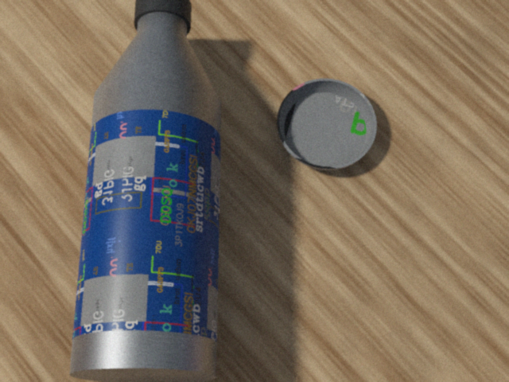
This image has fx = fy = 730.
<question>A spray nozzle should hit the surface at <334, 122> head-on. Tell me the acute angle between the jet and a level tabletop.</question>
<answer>90°</answer>
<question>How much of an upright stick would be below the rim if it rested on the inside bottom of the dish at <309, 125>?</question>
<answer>8 millimeters</answer>
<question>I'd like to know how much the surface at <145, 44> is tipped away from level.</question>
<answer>30°</answer>
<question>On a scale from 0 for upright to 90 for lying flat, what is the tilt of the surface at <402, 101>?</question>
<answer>90°</answer>
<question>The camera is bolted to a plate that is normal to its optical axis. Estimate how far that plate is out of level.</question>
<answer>20°</answer>
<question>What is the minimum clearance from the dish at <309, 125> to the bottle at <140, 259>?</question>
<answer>33 millimeters</answer>
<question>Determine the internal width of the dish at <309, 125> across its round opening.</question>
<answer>51 millimeters</answer>
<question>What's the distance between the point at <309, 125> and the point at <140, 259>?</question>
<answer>137 millimeters</answer>
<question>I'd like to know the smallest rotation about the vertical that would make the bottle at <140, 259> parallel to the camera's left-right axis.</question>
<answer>90°</answer>
